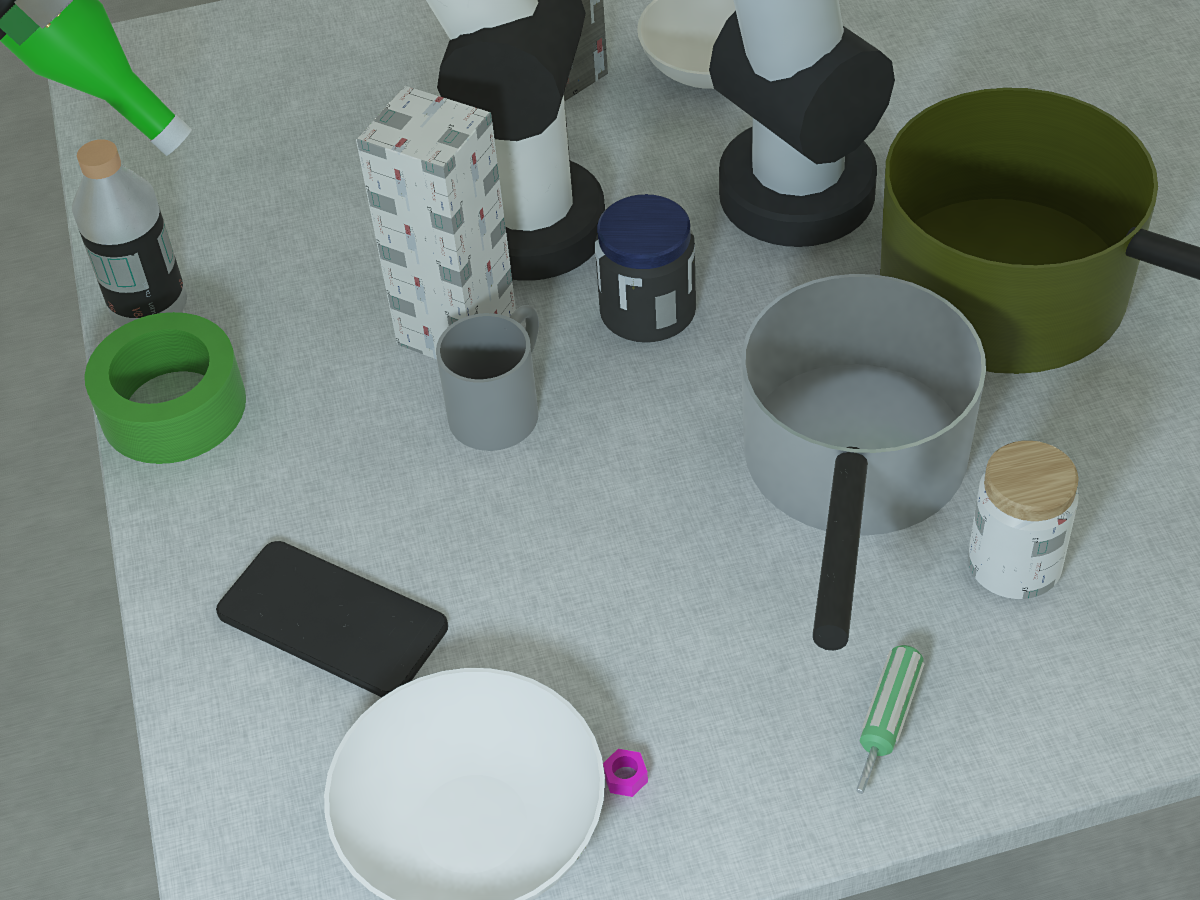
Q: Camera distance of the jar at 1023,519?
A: Around 4.0 ft
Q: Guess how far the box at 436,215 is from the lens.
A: Around 4.3 ft
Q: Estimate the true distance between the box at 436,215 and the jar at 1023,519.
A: Around 1.5 ft
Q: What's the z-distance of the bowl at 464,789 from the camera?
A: Around 3.9 ft
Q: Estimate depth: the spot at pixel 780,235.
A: Around 4.9 ft
